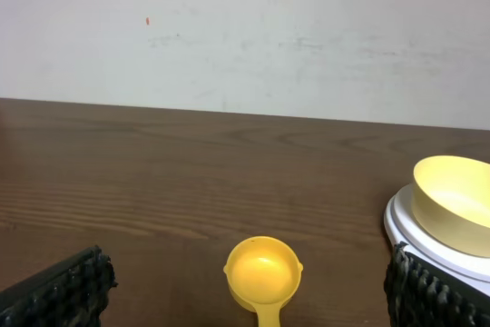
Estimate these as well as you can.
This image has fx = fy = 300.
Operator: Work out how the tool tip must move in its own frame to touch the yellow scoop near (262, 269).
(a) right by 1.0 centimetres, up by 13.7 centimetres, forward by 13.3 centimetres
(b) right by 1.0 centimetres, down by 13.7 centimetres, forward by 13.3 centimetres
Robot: b
